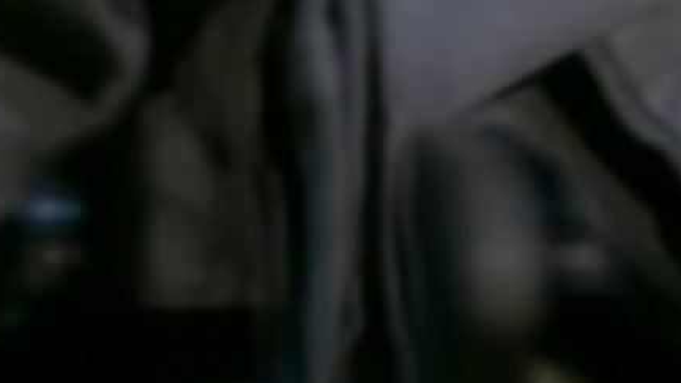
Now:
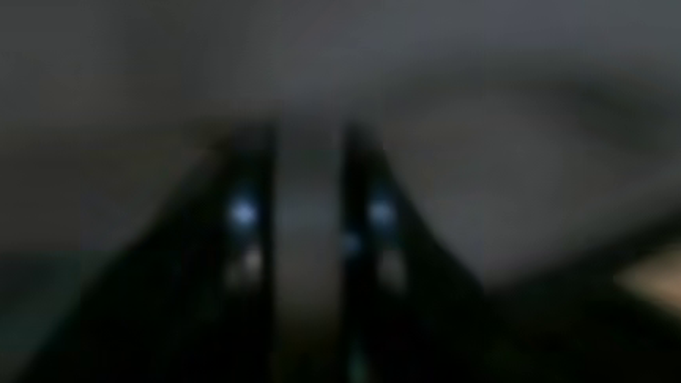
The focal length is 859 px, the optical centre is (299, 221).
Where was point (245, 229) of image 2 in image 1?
moved
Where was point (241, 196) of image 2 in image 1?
moved
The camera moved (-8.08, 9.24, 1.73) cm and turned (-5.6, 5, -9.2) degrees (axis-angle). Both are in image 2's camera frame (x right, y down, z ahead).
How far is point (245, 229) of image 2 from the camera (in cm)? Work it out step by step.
In image 1: it moved, so can't triangulate
Depth by eye ≈ 8.9 cm
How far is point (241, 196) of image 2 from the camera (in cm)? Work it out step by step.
In image 1: it moved, so can't triangulate
Depth by eye ≈ 9.1 cm
